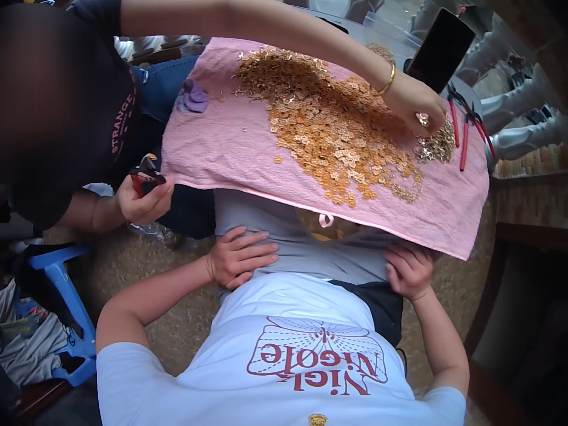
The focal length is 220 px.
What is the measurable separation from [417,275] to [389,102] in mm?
290

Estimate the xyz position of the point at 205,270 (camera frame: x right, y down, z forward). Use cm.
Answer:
(-15.2, 11.1, 39.4)

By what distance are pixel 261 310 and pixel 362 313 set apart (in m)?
0.158

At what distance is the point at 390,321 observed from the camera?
1.072 ft

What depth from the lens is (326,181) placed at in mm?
302

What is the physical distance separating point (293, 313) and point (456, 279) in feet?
3.411

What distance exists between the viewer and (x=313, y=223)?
0.815m

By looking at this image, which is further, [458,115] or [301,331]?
[458,115]

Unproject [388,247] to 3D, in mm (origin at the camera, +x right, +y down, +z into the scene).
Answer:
(197, 65, 377)

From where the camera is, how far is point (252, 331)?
20.3cm

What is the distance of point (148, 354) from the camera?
177 millimetres

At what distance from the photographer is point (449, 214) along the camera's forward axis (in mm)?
302

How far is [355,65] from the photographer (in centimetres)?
21.1

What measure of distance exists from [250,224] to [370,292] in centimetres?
24.7

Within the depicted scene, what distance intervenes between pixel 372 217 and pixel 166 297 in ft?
1.211

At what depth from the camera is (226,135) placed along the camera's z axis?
302 millimetres

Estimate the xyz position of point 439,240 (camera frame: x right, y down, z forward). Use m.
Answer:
(0.268, 0.048, 0.304)

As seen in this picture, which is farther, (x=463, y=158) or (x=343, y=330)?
(x=463, y=158)

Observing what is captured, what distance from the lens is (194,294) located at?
0.858 metres

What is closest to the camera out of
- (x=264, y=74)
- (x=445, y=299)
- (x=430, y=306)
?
(x=264, y=74)

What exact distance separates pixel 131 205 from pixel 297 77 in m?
0.291

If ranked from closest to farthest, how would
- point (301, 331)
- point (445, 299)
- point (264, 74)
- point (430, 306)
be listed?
1. point (301, 331)
2. point (264, 74)
3. point (430, 306)
4. point (445, 299)
